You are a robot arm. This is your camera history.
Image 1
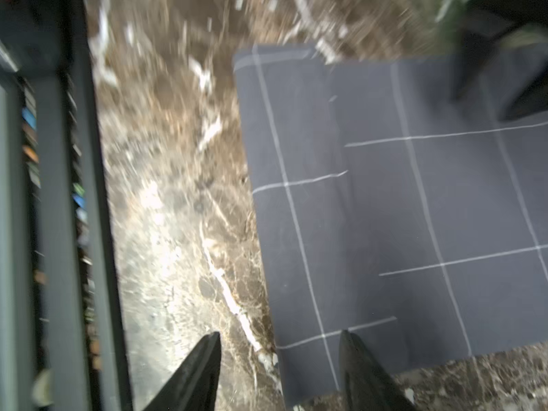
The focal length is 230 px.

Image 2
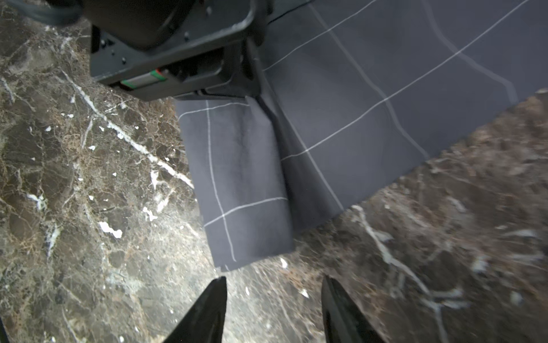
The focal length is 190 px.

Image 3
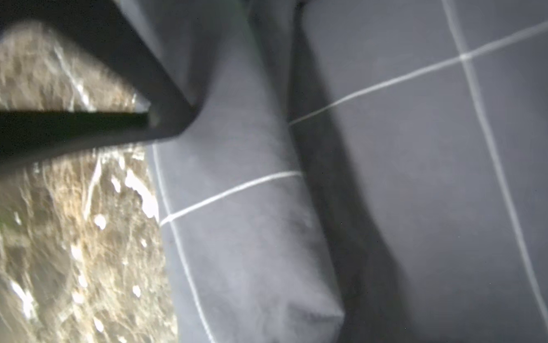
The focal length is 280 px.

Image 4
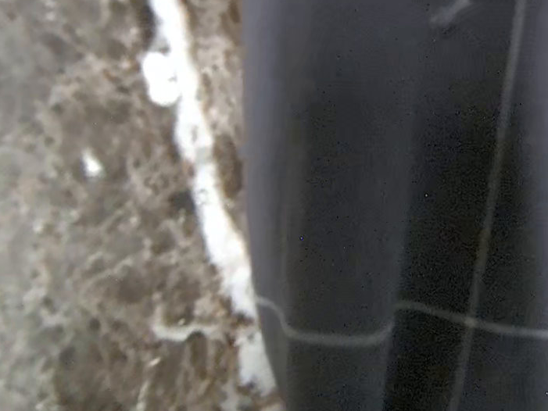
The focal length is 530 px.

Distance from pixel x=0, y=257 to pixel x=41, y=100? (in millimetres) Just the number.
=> 23
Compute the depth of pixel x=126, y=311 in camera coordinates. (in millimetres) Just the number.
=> 92
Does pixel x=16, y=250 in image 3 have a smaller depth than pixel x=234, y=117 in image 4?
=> No.
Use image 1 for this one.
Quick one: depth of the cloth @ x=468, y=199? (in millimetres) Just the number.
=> 180
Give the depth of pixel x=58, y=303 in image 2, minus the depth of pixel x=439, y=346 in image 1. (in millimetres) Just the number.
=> 38
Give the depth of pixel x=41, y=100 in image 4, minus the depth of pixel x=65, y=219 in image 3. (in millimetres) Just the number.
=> -113
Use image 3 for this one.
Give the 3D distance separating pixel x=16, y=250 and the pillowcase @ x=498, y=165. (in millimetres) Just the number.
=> 304
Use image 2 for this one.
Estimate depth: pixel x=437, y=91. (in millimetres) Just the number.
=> 180
